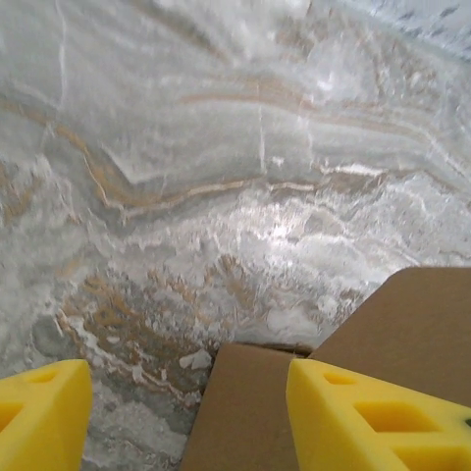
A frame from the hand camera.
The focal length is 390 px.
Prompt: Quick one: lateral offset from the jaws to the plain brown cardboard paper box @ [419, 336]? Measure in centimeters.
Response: 6.5 centimeters to the right, more or less.

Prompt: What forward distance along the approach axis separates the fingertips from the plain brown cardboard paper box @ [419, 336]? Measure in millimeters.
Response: I'd say 16 millimeters.

